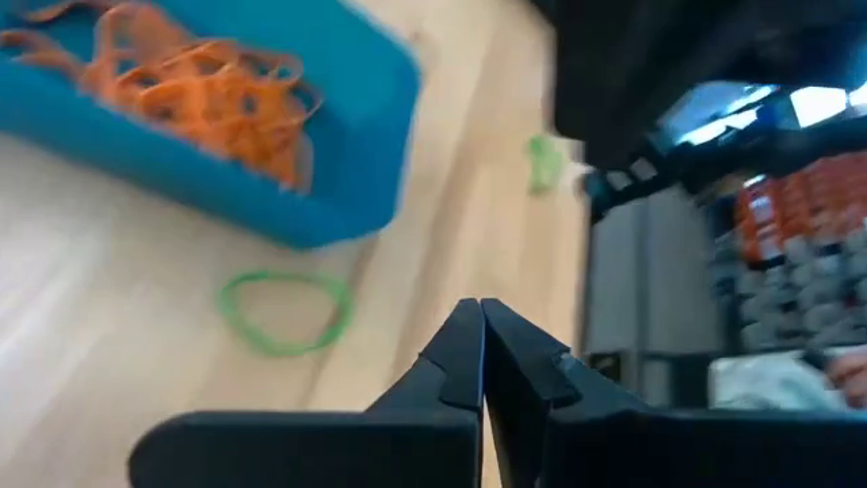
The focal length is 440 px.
how far should the hand go to the side and up or down to be in front of the blue basket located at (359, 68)
Answer: 2.3 inches to the left, then 2.7 inches up
